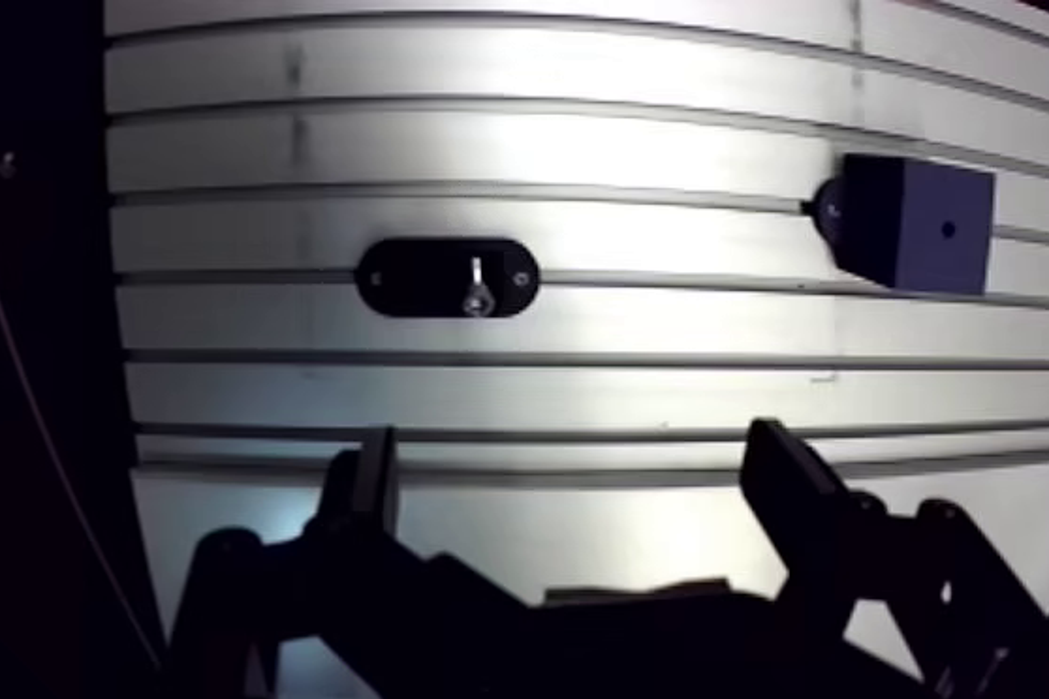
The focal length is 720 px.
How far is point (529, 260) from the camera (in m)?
0.405
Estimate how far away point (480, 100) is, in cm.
39.4
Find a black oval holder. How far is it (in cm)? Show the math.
Pixel: (405, 279)
Edge pixels: (354, 278), (540, 278)
Span in the image = 540 - 354 = 186 px
Physical span ≈ 10.6 cm
Distance from the camera = focal length × physical span / span in the image = 720 × 10.6 / 186 = 41.0 cm
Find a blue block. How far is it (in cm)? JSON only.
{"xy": [895, 213], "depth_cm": 33.7}
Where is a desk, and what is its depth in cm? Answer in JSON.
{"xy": [594, 395], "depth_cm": 43.8}
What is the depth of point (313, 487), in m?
0.449
